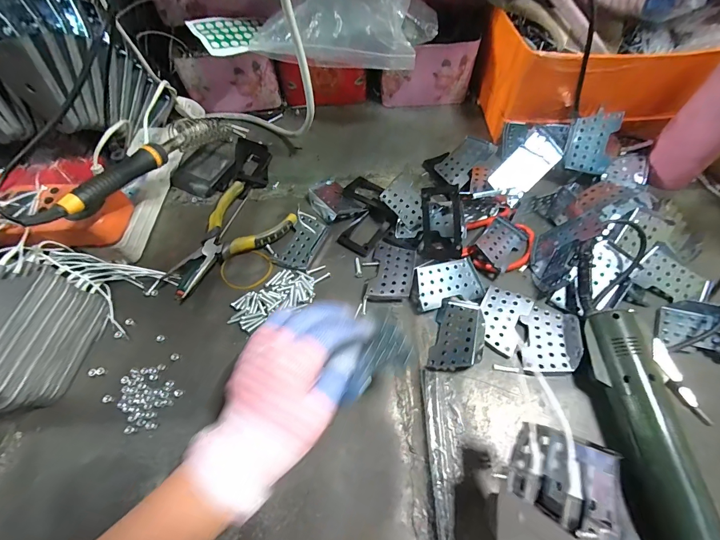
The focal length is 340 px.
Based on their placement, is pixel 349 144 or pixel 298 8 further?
pixel 349 144

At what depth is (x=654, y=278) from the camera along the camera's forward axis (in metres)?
0.357

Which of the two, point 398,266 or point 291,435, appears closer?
point 291,435

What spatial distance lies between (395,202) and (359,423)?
243mm

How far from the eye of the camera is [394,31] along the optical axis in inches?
15.92

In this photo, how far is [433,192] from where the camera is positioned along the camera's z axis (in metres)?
0.371

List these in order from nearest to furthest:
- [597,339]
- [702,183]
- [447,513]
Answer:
[447,513] < [597,339] < [702,183]

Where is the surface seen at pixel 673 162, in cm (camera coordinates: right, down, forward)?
(38.4, -13.1, 41.6)

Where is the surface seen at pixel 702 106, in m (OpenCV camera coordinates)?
(0.369, -0.176, 0.365)

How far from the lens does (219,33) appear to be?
44.1 centimetres

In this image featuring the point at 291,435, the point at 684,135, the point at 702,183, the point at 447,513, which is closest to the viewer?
the point at 291,435

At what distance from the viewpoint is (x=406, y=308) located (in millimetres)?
357

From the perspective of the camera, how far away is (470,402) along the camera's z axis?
1.011 feet

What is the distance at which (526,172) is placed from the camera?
0.428 m

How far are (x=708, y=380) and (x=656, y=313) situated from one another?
0.069 m

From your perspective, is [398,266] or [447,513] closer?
[447,513]

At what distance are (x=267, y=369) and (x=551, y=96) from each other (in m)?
0.457

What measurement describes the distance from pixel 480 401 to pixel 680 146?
38.9 centimetres

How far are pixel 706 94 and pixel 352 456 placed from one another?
51.2 centimetres

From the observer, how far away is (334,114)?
1.751 ft

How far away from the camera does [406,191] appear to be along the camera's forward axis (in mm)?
407

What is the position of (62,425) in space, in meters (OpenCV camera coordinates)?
(-0.270, 0.141, 0.308)

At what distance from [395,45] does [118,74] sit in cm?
35.9
